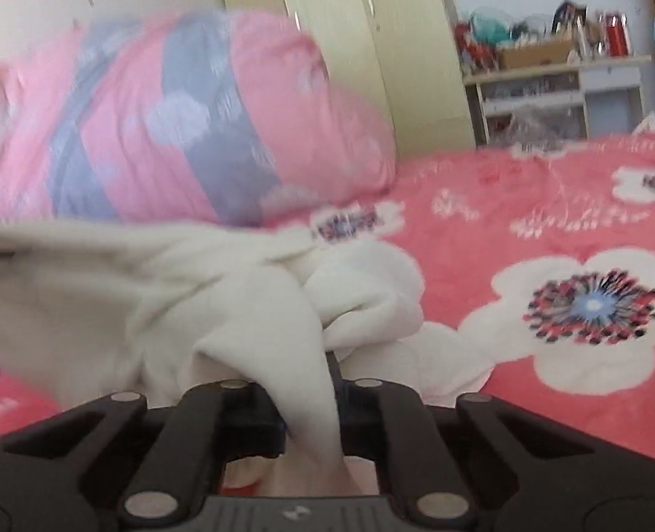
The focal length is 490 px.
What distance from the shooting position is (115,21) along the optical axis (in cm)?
98.2

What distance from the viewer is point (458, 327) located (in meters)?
0.44

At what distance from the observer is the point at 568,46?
178.0 centimetres

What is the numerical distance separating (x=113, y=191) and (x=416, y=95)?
1.57 metres

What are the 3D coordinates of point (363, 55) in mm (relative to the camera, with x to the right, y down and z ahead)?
(170, -929, 2060)

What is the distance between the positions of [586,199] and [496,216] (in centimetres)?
14.5

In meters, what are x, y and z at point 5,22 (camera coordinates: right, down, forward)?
(-1.007, -0.764, 1.185)

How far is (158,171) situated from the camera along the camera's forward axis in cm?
85.5

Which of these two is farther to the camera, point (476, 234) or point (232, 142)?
point (232, 142)

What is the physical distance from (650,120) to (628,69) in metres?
0.27

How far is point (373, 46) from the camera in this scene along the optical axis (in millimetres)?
2041

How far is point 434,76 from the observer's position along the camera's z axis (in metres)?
2.01

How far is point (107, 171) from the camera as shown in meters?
0.84

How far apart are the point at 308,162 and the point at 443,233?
12.99 inches

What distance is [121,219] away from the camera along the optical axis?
874 mm

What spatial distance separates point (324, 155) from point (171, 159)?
0.930 feet

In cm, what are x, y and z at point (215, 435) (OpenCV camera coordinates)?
(-1.8, 2.8, 7.8)

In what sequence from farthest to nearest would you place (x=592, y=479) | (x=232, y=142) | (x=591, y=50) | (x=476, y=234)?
(x=591, y=50)
(x=232, y=142)
(x=476, y=234)
(x=592, y=479)

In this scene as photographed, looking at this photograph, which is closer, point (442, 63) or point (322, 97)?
point (322, 97)

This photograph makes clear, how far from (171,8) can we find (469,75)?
1348mm

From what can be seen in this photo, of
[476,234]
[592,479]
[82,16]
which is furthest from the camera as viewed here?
[82,16]

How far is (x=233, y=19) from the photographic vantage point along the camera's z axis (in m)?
0.96
